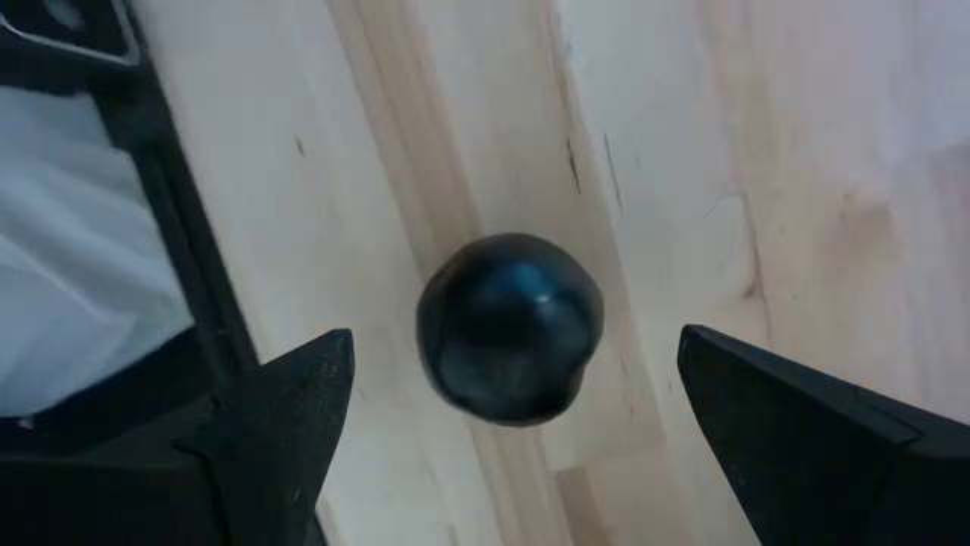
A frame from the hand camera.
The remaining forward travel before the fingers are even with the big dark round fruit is 1 inch.
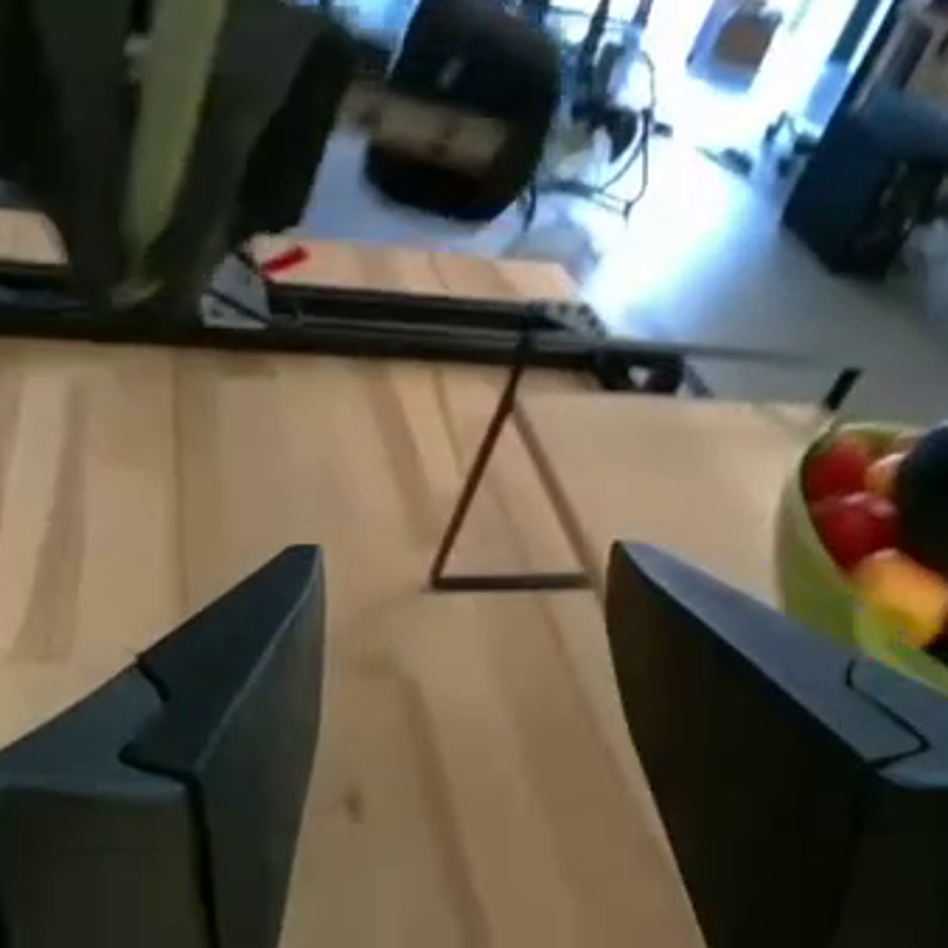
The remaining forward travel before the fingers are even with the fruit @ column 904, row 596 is 6 inches.
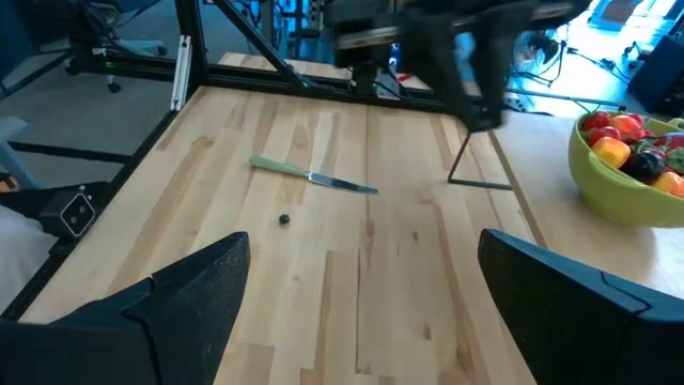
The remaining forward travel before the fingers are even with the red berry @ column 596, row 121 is 11 inches.
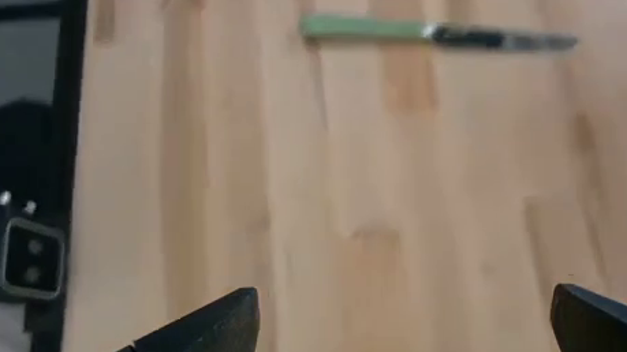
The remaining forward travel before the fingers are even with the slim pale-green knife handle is 11 inches.
